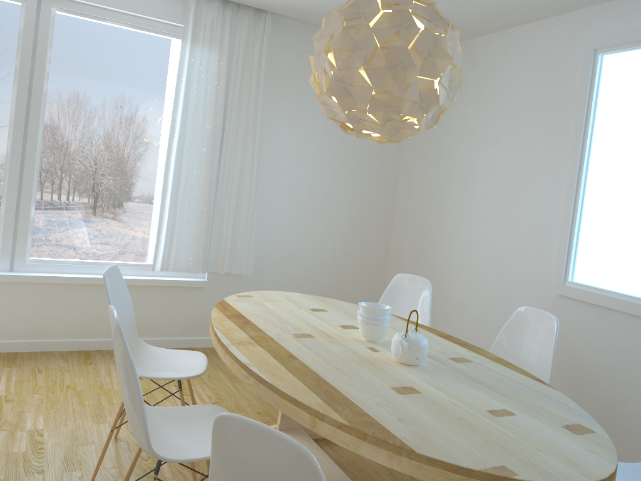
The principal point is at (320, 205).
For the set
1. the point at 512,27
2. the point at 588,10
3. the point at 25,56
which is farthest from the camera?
the point at 512,27

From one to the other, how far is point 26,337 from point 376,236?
291cm

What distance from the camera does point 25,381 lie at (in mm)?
3357

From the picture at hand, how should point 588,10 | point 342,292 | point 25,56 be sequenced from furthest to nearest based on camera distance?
point 342,292
point 25,56
point 588,10

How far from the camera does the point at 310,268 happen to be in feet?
15.8

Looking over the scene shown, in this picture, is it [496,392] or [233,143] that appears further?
[233,143]

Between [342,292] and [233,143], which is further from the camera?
[342,292]

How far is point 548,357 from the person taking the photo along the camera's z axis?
2.65m

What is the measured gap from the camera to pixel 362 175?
196 inches

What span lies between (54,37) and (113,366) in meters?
2.31

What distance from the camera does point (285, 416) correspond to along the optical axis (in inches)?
114

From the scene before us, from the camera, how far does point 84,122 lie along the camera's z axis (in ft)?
13.1

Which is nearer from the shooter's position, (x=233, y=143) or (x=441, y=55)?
(x=441, y=55)

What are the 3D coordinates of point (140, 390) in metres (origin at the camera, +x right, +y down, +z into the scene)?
(-0.55, 0.56, 1.69)

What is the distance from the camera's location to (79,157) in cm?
400

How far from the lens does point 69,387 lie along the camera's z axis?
333 centimetres

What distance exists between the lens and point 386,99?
2.08 metres

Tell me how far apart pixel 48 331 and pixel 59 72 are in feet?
5.99

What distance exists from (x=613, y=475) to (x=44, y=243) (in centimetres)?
371

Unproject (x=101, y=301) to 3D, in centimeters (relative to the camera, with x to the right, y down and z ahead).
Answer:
(-161, 70, 406)

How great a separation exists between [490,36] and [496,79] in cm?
37

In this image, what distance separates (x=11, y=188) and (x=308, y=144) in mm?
2242

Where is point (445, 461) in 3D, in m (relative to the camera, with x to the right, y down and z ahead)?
(0.32, 0.65, 1.40)
